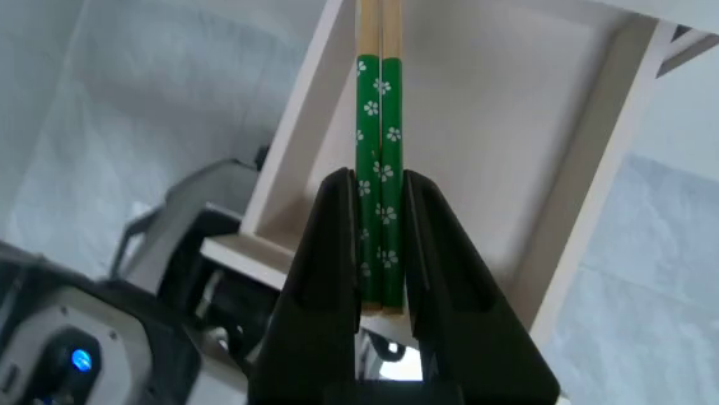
What's the additional depth of pixel (233,63) compared with pixel (209,212) in centimeters? 22.1
Could you estimate how far pixel (99,14) is from the camera in centimeters? 105.9
Distance of pixel (118,43) from the lens in centimeters? 105.5
Find the distance between pixel (118,43) and pixel (153,172). Answer in centimeters. 35.0
how far away is pixel (255,136) from the camera in this shot
Answer in centimeters. 98.8
Is pixel (115,133) more than 80 centimeters from where the picture was taken? Yes or no? yes
